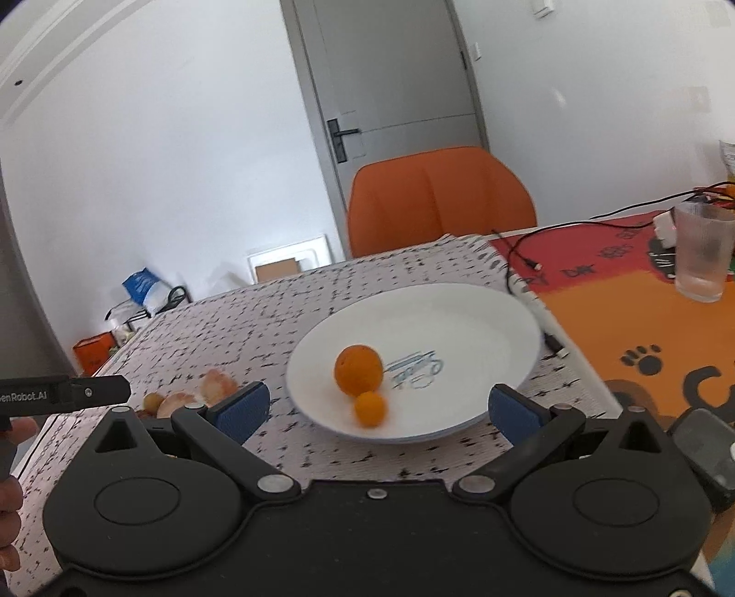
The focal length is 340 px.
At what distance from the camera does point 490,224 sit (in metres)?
0.826

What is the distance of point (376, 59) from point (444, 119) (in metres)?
0.478

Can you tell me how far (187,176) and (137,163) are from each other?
0.393 m

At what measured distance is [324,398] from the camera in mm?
259

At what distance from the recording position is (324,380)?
281mm

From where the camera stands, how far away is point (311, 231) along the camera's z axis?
179.7 cm

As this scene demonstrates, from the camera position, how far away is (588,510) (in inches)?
1.66

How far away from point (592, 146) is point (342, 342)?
0.953m

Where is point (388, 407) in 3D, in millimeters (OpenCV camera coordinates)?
(8, 79, 253)

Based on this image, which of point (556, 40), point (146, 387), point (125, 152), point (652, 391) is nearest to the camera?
point (652, 391)

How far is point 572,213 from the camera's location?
1.039 m

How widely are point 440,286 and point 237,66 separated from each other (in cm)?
180.6

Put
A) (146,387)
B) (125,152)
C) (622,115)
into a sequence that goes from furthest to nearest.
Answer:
(125,152) → (622,115) → (146,387)

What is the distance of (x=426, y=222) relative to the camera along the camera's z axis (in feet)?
2.774

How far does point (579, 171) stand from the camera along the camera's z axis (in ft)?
2.975

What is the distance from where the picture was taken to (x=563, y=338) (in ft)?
0.873

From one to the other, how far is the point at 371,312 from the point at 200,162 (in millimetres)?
1767

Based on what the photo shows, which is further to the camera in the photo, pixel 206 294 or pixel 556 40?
pixel 206 294

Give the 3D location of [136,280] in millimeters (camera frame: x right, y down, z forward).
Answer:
(-1431, -133, 1673)

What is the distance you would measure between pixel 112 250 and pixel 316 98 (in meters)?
1.617

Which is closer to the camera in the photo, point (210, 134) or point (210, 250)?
point (210, 134)

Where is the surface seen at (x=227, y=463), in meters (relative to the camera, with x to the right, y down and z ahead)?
(-0.031, 0.033, 0.060)

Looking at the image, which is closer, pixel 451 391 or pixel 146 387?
pixel 451 391
